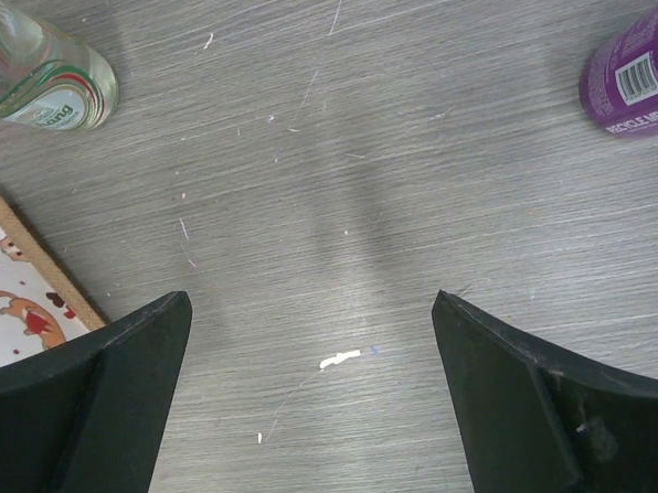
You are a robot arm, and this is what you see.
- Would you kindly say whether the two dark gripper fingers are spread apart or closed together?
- Spread apart
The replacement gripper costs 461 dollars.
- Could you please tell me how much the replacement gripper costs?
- The replacement gripper costs 461 dollars.
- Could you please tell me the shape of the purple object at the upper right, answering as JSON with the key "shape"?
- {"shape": "cylindrical"}
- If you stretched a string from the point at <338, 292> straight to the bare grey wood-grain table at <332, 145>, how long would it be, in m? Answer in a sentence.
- The point at <338, 292> and the bare grey wood-grain table at <332, 145> are 0.104 meters apart.
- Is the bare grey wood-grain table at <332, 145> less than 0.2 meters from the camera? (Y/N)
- N
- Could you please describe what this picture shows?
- Two dark gripper fingers are held over a scuffed grey wood-grain surface, with a clear glass item with a green and red label at the upper left, a purple cylindrical item with a barcode at the upper right, and a brown-edged item with a cartoon print on the left.
